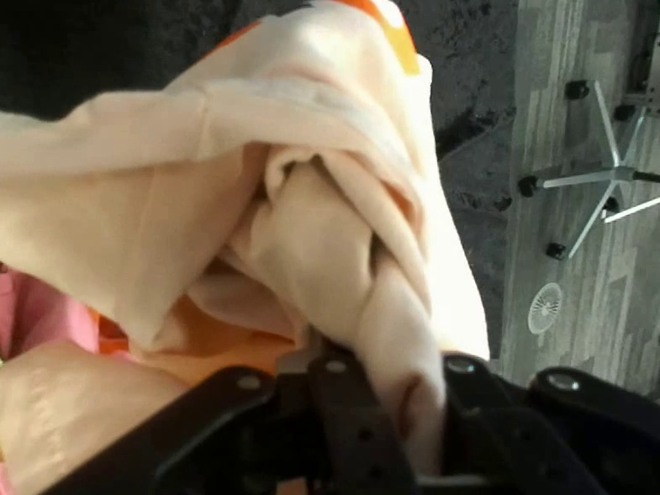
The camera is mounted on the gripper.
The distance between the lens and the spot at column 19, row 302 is 12 inches.
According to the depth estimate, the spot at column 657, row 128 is 102 inches from the camera.
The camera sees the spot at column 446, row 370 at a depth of 5 inches.
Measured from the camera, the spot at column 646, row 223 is 109 inches away.
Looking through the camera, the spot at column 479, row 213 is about 26 inches away.
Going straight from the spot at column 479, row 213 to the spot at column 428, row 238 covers 21 inches.
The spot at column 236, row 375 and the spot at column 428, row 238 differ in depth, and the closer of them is the spot at column 236, row 375.
